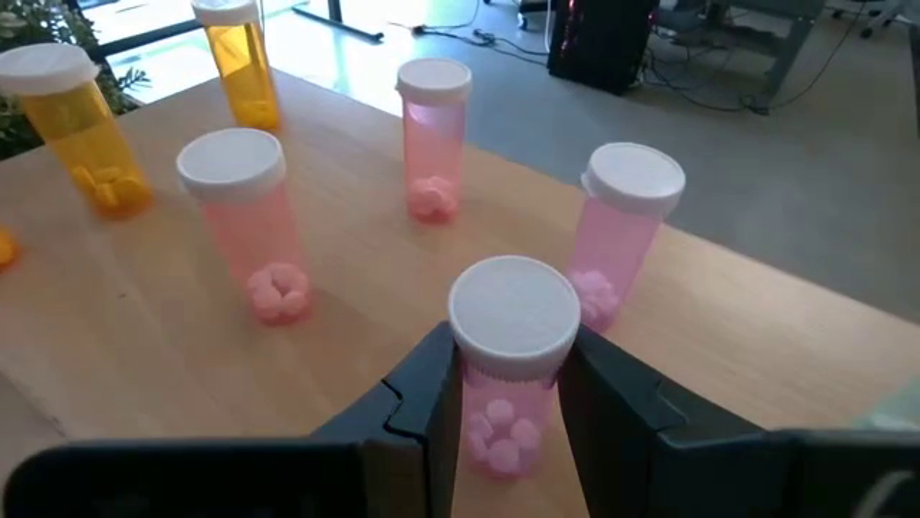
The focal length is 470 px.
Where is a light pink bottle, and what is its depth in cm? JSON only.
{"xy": [436, 79], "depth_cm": 16.0}
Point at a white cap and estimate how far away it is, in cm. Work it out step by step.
Location: (512, 301)
Opposite edges: (450, 318), (578, 318)
Span in the image = 578 − 450 = 128 px
Physical span ≈ 2.4 cm
Distance = focal length × physical span / span in the image = 470 × 2.4 / 128 = 8.8 cm
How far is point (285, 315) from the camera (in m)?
0.160
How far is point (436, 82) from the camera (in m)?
0.158
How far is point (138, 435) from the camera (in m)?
0.130
